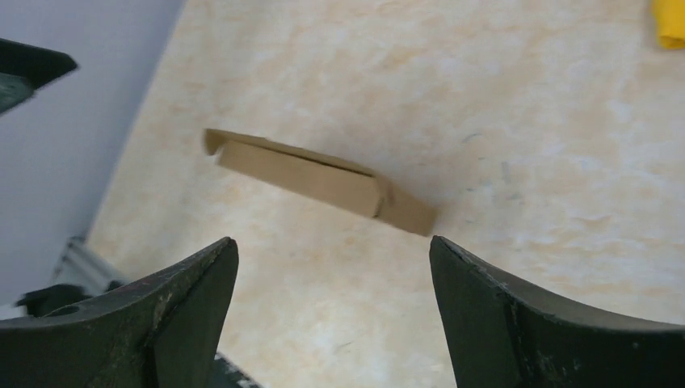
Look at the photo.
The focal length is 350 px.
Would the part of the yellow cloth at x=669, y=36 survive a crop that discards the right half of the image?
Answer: No.
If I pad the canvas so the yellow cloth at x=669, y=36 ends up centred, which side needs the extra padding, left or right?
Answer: Right.
